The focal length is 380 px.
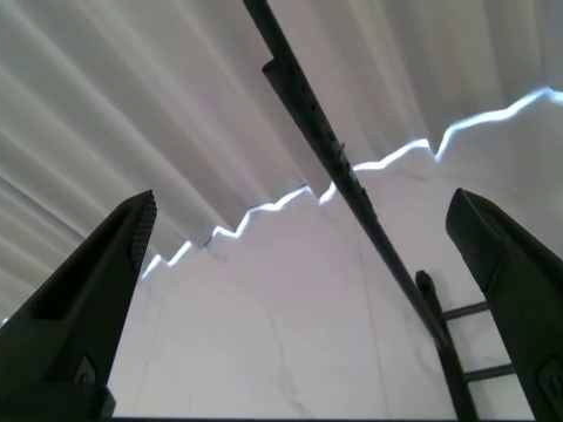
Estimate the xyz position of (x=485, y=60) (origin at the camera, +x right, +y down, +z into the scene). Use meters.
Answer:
(0.571, -0.425, 1.078)

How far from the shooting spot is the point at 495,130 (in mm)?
1151

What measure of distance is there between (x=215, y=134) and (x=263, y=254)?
44.2cm

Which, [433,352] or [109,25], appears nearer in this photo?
[433,352]

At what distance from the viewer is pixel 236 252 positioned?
55.20 inches

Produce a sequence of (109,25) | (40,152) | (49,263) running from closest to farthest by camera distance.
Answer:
(109,25), (40,152), (49,263)

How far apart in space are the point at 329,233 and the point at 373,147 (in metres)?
0.331

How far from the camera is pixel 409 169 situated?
122.9 centimetres

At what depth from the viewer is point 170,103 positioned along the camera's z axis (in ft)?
3.895

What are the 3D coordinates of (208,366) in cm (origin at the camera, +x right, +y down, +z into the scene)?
(-22.0, 46.4, 112.3)

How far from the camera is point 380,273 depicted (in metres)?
1.036

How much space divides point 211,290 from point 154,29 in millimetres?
841

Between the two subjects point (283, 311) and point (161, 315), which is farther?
point (161, 315)

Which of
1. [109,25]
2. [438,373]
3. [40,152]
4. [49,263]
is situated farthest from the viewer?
[49,263]

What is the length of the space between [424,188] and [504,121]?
1.043 ft

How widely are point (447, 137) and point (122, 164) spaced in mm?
1077

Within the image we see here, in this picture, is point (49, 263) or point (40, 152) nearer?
point (40, 152)

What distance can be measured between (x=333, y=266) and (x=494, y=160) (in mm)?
546

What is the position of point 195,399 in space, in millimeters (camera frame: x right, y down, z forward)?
(-248, 540, 1073)

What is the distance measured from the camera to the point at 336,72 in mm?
1111

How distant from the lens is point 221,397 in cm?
103.4

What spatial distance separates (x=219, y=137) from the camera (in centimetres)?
127.3

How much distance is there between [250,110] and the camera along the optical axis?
1191 mm
